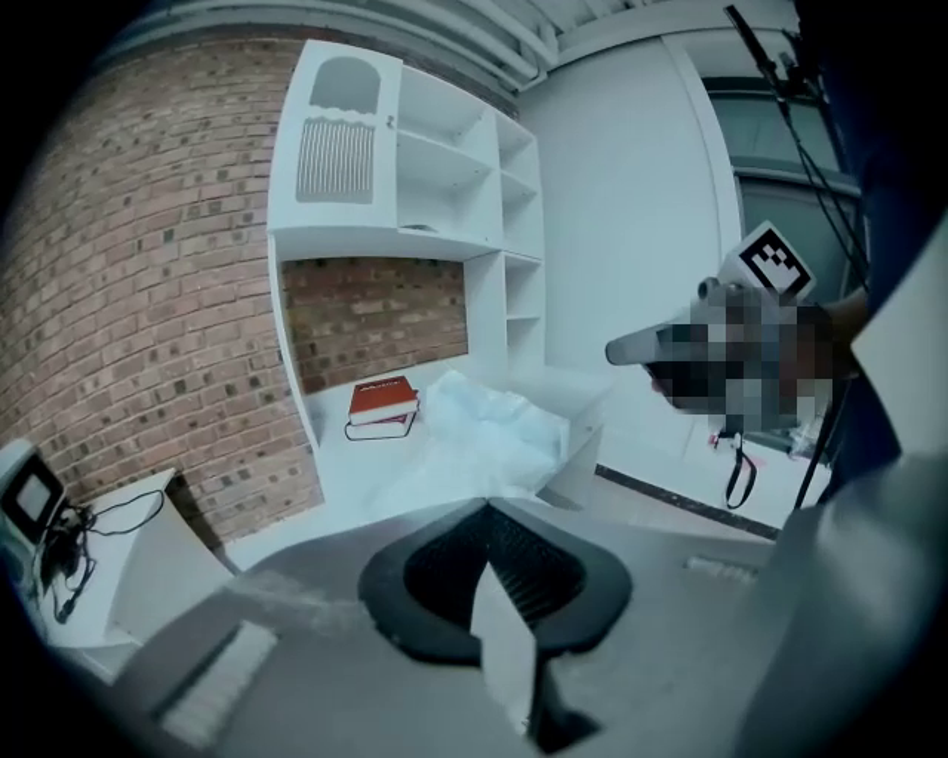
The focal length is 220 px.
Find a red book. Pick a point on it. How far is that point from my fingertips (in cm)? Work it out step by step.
Where the fingertips would meet: at (494, 485), depth: about 11.0 cm
Red book: at (382, 398), depth: about 55.6 cm
Forward = object depth - fingertip depth = 55.6 - 11.0 = 44.6 cm
Right of the fingertips: about -25.9 cm
Down from the fingertips: about -1.0 cm
Distance = sqrt(forward^2 + right^2 + down^2) = sqrt(44.6^2 + (-25.9)^2 + (-1.0)^2) = 51.6 cm
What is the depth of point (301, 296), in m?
0.595
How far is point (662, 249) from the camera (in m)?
0.751
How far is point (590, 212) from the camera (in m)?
0.913
